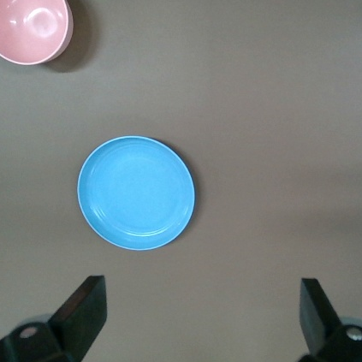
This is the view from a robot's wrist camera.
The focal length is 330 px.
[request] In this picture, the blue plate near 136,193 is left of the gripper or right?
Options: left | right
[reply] left
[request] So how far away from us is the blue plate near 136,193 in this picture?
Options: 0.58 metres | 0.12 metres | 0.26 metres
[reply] 0.58 metres
